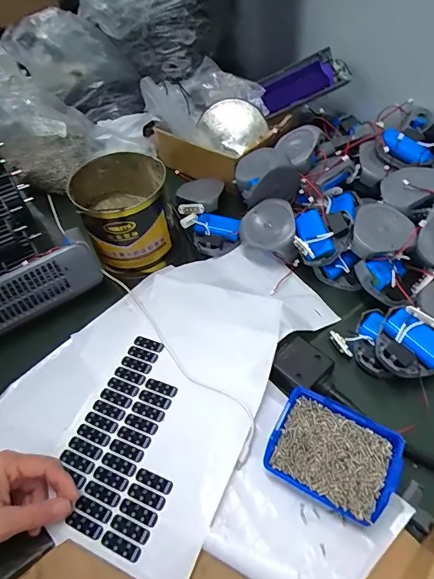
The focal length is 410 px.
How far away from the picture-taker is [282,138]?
601 millimetres

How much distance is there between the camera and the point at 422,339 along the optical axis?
43.3cm

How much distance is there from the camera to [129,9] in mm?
626

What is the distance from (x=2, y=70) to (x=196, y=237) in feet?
1.704

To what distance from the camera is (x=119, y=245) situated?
0.510 m

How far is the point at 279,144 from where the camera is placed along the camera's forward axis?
59.9 centimetres

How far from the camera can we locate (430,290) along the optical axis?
0.498 metres

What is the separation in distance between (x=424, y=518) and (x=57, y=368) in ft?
1.332

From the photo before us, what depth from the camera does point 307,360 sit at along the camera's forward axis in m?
0.444

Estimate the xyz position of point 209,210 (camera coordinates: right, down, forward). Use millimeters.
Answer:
(-10, -112, 589)

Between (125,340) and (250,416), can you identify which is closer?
(250,416)

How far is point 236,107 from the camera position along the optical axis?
630 millimetres

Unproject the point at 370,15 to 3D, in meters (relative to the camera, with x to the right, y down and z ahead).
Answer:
(0.289, -0.516, 0.778)

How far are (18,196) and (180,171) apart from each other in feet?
0.791

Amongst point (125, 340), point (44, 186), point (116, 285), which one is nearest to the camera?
point (125, 340)

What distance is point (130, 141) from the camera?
671mm

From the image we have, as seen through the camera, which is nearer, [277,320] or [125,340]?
[277,320]

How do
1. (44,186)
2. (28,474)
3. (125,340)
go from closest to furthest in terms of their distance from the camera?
1. (28,474)
2. (125,340)
3. (44,186)

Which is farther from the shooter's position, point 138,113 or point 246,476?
point 138,113

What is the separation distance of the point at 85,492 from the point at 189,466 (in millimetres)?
104

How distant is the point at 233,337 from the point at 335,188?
0.846ft

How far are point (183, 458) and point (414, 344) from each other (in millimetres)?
265

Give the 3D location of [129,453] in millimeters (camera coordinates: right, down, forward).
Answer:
(-89, 167, 420)
